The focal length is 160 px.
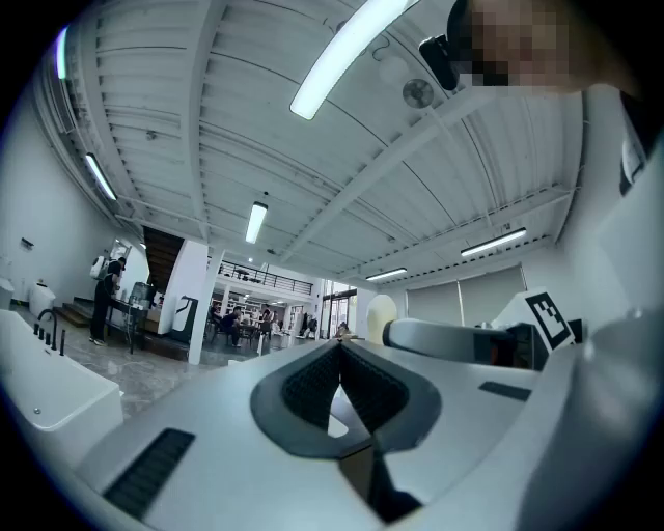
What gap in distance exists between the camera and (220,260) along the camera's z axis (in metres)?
3.106

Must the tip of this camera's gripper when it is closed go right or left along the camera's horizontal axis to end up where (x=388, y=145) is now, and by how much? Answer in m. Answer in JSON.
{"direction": "right", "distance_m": 0.517}

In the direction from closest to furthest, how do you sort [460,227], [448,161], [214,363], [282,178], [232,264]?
[448,161] → [282,178] → [460,227] → [214,363] → [232,264]

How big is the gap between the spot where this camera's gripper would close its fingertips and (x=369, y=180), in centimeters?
170.9

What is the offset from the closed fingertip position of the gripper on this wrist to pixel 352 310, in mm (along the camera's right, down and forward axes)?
(635, 1596, 5356)

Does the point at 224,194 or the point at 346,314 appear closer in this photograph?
the point at 224,194

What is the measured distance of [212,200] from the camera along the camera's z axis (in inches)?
81.29

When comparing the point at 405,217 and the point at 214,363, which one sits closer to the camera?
the point at 405,217

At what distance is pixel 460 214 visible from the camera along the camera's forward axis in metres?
1.965

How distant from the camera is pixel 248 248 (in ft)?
11.562

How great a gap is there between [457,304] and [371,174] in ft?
14.063

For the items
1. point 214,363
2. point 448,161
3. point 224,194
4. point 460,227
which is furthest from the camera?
point 214,363

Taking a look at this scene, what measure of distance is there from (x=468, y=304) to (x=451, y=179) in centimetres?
359.1

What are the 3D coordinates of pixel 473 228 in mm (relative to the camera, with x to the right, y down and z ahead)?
(2262, -587, 2020)

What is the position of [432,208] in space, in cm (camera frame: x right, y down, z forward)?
(140.8, -80.5, 197.7)

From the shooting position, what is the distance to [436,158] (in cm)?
128.0

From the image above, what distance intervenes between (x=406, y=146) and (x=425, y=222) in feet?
4.893

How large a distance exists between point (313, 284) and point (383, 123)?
5154 mm

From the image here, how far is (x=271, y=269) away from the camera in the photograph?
517.3 cm

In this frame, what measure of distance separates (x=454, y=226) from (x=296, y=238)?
293.9cm

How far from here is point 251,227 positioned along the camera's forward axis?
220.0cm

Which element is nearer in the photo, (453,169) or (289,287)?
(453,169)

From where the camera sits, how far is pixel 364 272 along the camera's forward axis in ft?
13.980

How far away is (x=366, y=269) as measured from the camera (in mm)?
4045

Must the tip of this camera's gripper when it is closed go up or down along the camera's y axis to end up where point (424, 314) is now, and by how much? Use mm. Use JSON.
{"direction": "down", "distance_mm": 1491}

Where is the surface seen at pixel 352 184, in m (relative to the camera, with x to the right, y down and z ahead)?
(0.208, -0.937, 1.694)

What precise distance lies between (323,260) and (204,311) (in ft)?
9.834
